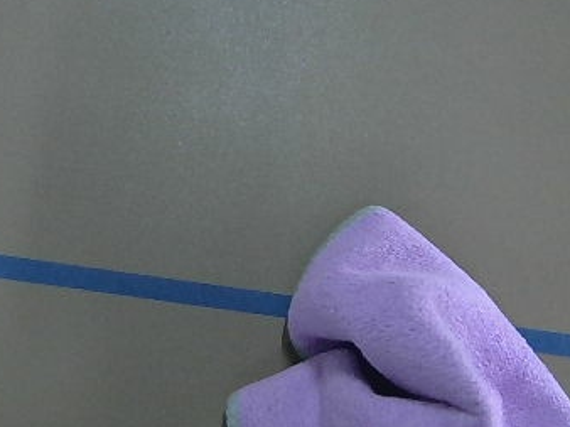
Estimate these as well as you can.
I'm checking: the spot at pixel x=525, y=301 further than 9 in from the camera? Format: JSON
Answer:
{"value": true}
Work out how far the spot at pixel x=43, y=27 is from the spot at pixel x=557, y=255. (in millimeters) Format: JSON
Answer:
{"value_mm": 255}
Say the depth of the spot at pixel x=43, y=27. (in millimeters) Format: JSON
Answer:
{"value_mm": 352}
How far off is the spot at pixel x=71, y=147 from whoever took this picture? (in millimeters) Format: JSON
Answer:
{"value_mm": 340}
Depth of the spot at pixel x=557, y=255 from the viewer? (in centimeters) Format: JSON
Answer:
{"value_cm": 35.8}
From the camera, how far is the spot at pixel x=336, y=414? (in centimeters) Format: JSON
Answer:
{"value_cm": 28.6}
